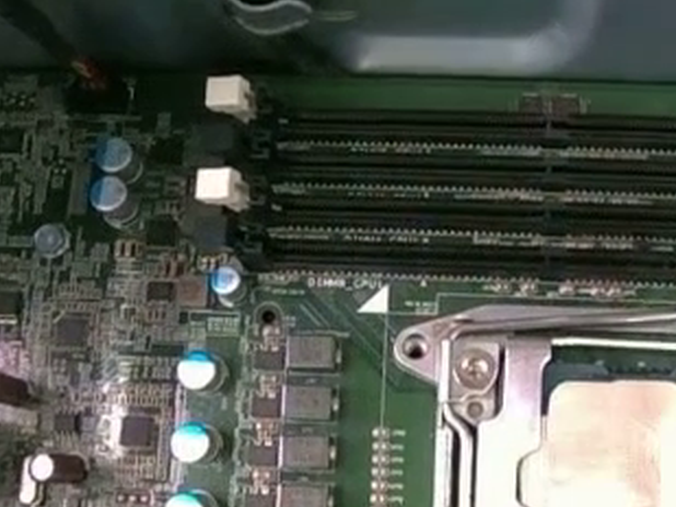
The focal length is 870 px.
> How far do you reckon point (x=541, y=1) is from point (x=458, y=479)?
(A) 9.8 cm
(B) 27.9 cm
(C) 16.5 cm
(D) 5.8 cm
(A) 9.8 cm
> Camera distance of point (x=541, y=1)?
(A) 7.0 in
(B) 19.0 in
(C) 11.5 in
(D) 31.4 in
(A) 7.0 in
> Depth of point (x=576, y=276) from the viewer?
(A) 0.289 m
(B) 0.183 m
(B) 0.183 m
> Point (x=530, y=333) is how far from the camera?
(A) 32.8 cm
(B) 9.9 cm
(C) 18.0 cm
(C) 18.0 cm
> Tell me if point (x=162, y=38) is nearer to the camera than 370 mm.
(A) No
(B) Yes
(B) Yes
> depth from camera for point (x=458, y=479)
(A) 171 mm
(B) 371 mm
(A) 171 mm
